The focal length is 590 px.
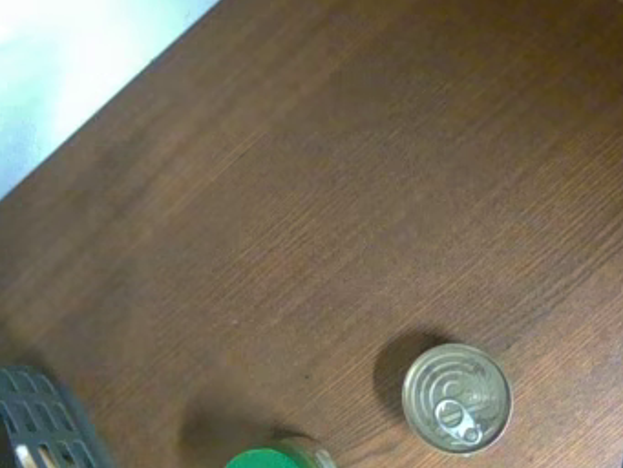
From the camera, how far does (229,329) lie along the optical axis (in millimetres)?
505

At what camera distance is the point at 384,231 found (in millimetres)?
489

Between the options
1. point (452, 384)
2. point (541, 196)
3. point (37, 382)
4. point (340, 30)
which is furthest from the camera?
point (340, 30)

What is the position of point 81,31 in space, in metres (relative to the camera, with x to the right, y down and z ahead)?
(-0.198, -0.174, 0.511)

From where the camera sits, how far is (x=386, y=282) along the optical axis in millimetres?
479

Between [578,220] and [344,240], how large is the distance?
18.4cm

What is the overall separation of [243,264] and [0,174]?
26.3 centimetres

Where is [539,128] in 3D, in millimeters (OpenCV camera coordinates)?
(185, -85, 474)

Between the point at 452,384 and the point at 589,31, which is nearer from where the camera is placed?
the point at 452,384

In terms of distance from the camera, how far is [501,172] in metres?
0.475

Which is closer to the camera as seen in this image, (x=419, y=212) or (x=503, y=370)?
(x=503, y=370)

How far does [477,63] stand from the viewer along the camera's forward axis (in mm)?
501

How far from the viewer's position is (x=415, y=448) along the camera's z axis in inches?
17.51

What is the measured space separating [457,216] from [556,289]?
0.305ft

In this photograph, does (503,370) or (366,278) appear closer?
(503,370)

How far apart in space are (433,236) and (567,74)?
174 millimetres

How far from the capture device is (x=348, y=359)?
473 millimetres

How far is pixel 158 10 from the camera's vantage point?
21.52 inches

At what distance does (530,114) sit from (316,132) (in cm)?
18.1

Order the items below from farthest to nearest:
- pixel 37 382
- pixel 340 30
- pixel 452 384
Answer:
pixel 340 30
pixel 37 382
pixel 452 384

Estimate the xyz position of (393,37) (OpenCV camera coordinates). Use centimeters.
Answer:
(7.4, -17.6, 52.7)

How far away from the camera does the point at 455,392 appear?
0.418 m

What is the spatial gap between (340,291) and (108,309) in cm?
21.4
